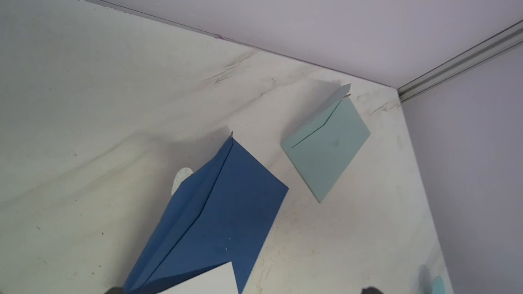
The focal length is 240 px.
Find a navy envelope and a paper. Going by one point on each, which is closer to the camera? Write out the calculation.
Navy envelope: pixel (213, 229), depth ≈ 28.5 cm
Paper: pixel (323, 145), depth ≈ 41.8 cm
Compare the depths: 28.5 < 41.8
Closer to the camera: navy envelope
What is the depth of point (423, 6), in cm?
38.9
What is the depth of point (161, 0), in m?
0.32
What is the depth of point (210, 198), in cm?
29.3
